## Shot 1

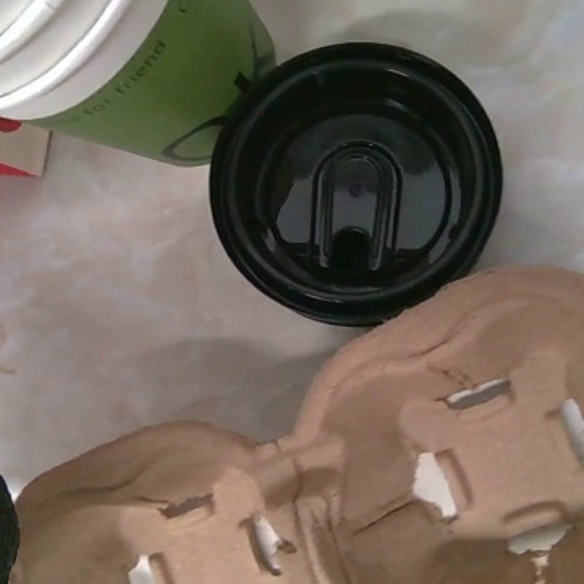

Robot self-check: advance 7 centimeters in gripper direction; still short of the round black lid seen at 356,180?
yes

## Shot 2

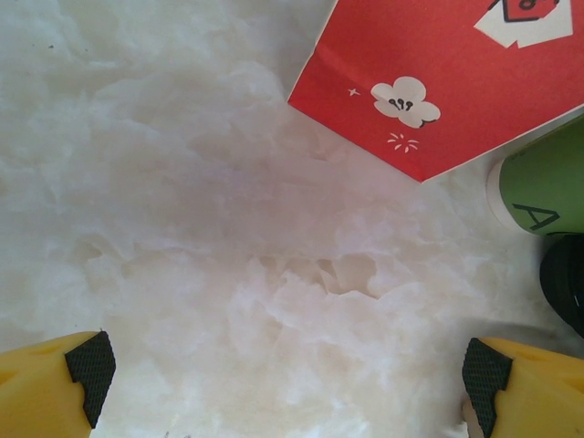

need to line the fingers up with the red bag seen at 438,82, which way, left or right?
right

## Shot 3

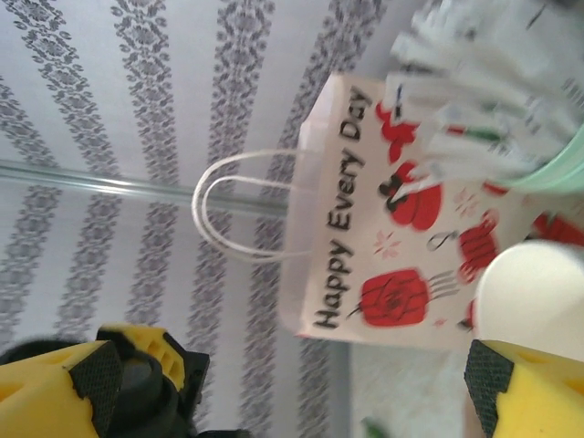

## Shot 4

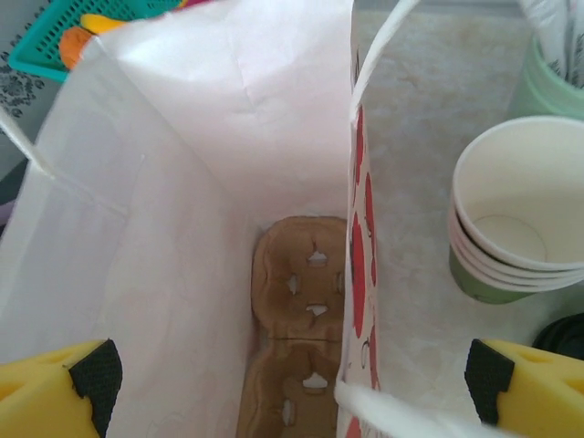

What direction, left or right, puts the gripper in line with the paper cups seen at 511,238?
right

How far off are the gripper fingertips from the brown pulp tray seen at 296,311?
22.5 centimeters

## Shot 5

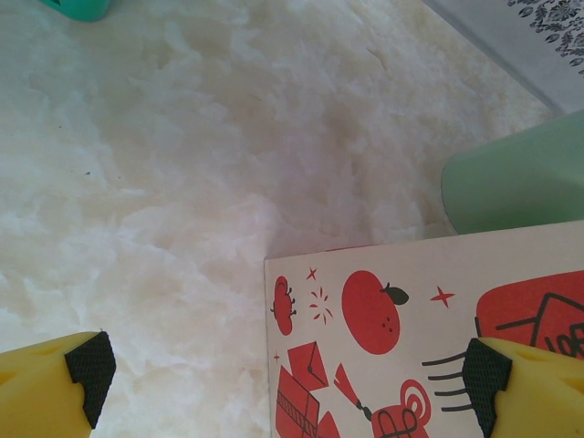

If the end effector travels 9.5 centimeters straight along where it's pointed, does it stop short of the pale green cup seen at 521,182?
yes

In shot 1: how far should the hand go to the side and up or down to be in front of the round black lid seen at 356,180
1.2 centimeters to the right, then 0.9 centimeters up

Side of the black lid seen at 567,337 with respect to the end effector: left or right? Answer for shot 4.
right

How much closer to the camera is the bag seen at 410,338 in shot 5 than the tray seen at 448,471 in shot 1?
5.8 centimeters

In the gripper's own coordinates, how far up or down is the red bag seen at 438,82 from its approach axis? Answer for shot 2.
5.8 centimeters up

